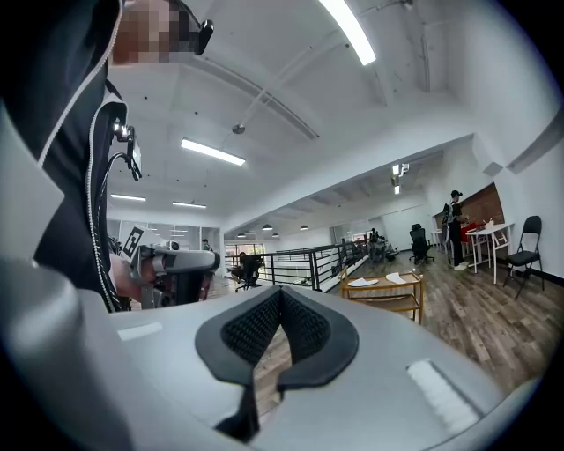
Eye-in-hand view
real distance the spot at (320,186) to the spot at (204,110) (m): 2.73
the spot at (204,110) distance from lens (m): 1.88
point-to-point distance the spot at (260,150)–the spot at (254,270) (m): 3.15
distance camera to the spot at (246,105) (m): 1.95
